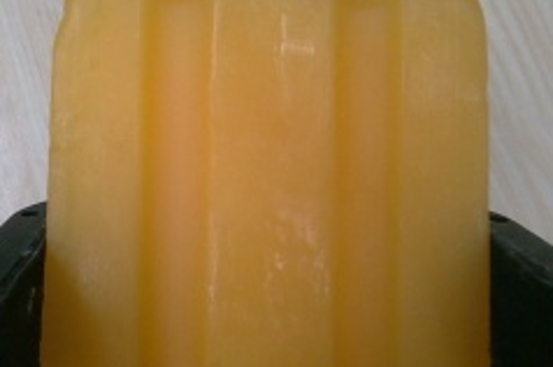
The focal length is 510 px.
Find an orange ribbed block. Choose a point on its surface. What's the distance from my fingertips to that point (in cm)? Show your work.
Where the fingertips would meet: pixel (243, 219), depth ≈ 11.2 cm
Orange ribbed block: pixel (268, 291), depth ≈ 7.1 cm
Ahead = object depth - fingertip depth = 7.1 - 11.2 = -4.1 cm
Right of the fingertips ≈ 0.0 cm
Down from the fingertips ≈ 0.8 cm
Distance = √(ahead² + right² + down²) = √((-4.1)² + 0.0² + 0.8²) = 4.2 cm
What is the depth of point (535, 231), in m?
0.166
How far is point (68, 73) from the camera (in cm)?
7.7
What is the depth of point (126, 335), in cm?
7.4
